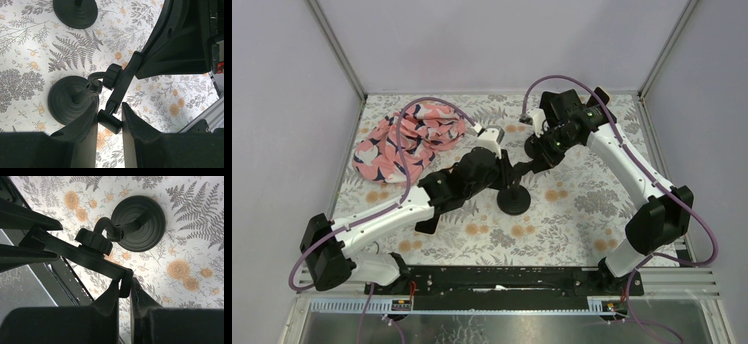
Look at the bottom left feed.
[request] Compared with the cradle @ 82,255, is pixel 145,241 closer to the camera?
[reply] nope
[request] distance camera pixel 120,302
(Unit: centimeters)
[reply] About 8.4 centimeters.
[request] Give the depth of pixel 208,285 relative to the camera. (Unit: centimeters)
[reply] Somewhere near 29.4 centimeters.
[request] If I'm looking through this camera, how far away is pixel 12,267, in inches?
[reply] Somewhere near 5.4 inches.
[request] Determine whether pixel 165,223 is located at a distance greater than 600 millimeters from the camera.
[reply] nope
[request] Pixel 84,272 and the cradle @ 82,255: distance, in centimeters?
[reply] 29.5 centimeters or so.
